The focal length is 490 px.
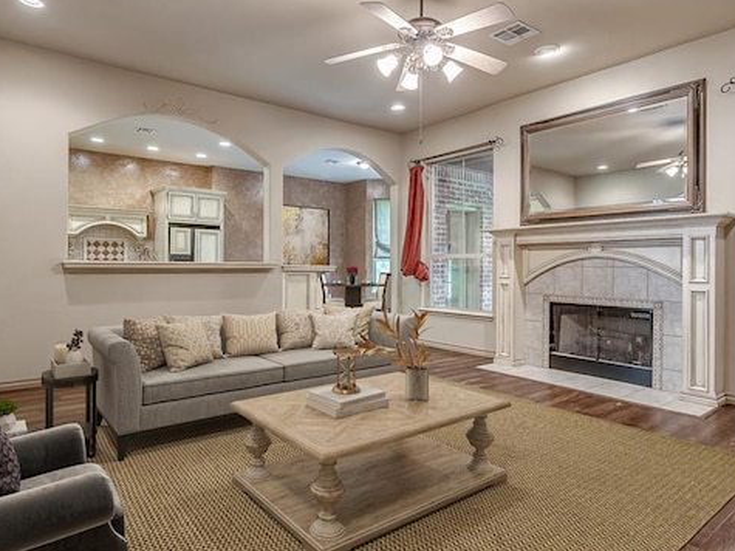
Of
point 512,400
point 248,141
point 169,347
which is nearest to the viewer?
point 169,347

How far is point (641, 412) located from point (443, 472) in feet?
7.10

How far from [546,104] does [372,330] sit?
10.3 feet

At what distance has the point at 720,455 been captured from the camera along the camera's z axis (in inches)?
119

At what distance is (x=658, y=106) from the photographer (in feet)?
14.5

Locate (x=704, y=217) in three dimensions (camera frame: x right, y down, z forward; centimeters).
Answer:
(269, -47, 396)

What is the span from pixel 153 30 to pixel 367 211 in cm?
682

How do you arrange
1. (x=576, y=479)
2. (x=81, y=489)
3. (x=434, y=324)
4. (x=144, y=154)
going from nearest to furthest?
(x=81, y=489) → (x=576, y=479) → (x=434, y=324) → (x=144, y=154)

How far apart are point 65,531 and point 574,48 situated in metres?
4.83

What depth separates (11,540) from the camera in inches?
52.1

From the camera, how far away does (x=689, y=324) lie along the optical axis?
4.12 m

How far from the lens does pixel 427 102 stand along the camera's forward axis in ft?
19.0

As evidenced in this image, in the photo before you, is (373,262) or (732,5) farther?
(373,262)

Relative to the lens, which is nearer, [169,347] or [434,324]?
[169,347]

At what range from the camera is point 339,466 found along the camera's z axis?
2607 millimetres

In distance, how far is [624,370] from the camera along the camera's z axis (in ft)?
15.6

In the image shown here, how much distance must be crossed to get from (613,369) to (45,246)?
5.49 m

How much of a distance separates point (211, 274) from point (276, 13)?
2.81m

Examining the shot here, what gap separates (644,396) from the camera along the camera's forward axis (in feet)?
14.0

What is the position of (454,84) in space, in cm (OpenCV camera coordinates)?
(92, -204, 518)

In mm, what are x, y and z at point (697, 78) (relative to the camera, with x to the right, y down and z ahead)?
(2798, -1680, 4186)

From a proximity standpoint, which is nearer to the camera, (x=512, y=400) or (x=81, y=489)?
(x=81, y=489)

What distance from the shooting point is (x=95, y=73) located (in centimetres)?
455
